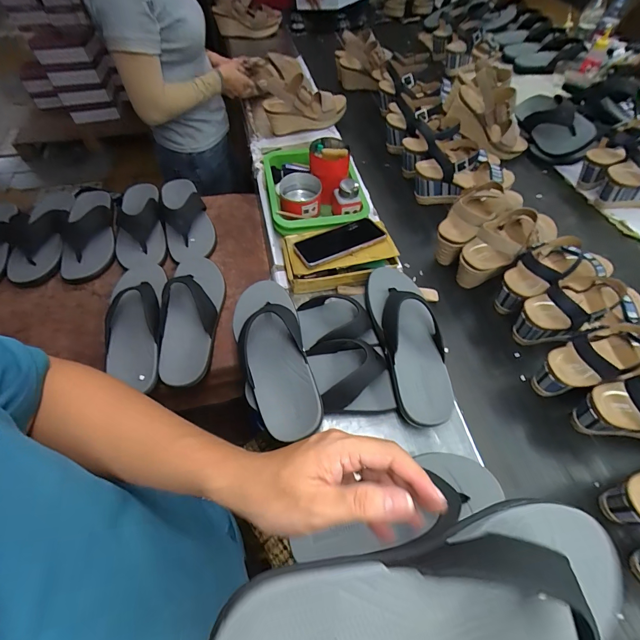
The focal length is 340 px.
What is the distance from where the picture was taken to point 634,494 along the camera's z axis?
41.1 centimetres

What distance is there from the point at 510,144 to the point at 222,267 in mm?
799

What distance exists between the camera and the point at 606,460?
20.68 inches

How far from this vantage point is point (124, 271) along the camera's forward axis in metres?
0.740

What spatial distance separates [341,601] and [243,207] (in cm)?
84.3

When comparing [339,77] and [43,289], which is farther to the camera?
[339,77]

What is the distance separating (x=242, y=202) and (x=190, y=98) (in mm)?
374

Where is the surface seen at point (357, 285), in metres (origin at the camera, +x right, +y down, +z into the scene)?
(0.071, -0.065, 0.649)

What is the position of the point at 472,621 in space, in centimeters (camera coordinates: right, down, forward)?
(8.9, 17.5, 20.0)

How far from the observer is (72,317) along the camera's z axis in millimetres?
704

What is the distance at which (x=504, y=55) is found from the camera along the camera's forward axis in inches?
48.37

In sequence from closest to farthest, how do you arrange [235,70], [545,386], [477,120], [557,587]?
[557,587]
[545,386]
[477,120]
[235,70]

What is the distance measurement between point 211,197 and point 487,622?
918mm

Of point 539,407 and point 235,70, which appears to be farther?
point 235,70

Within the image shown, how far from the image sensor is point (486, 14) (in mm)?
1344

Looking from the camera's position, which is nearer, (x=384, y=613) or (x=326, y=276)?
(x=384, y=613)

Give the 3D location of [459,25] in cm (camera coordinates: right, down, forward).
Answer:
(49.7, -104.8, 122.2)

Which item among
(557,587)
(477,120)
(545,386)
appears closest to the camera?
(557,587)

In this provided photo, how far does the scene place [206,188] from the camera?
1067 millimetres

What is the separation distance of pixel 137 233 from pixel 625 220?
1.104 metres

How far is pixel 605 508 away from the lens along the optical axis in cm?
45.9

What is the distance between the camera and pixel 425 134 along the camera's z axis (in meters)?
0.877

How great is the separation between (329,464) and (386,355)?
13.14 inches
